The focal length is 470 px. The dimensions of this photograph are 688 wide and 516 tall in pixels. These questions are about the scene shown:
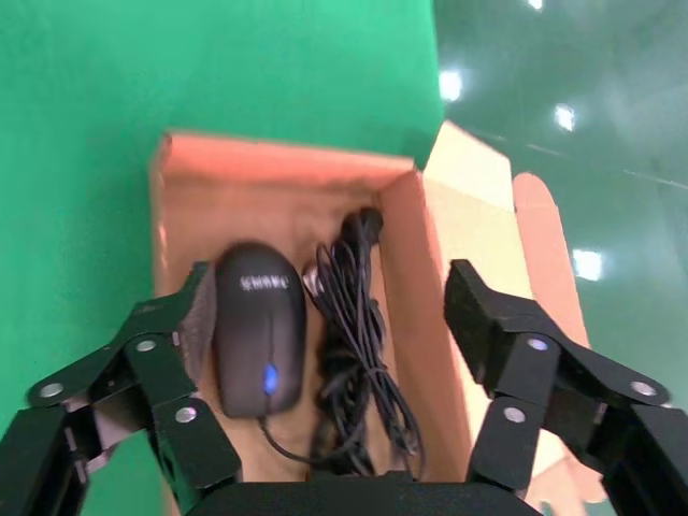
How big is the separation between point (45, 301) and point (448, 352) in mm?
252

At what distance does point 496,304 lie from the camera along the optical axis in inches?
5.12

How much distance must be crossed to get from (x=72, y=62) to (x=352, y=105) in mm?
214

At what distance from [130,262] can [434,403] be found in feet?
0.735

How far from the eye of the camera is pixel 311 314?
0.326 meters

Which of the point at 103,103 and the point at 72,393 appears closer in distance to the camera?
the point at 72,393

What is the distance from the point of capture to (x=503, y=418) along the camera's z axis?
0.089m

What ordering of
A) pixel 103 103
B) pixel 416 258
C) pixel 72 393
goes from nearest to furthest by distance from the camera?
pixel 72 393 → pixel 103 103 → pixel 416 258

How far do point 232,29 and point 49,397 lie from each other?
339 millimetres

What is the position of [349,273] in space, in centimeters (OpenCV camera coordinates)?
(0.3, 1.1, 33.4)

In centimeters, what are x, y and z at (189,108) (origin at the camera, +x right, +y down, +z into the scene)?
(-10.8, -10.5, 31.9)

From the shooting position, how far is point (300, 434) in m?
0.295

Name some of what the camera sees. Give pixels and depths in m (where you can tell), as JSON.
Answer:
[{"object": "cord", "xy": [355, 344]}, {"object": "mouse", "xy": [259, 324], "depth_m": 0.278}]

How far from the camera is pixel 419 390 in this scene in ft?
1.123

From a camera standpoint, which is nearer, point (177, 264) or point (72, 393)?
point (72, 393)

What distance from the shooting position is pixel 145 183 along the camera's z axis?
28.7cm

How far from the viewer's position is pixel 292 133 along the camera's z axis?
359 millimetres

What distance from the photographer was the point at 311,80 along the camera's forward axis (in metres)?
0.385
